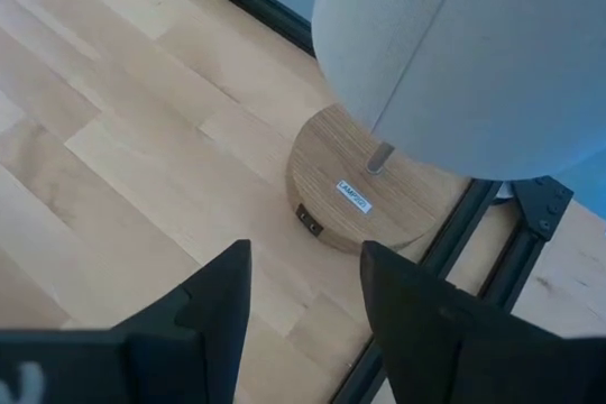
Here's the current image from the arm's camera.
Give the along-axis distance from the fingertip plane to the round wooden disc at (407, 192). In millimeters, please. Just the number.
193

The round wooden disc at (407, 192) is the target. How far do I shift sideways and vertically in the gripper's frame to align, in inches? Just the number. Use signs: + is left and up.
(-3.9, -1.8)

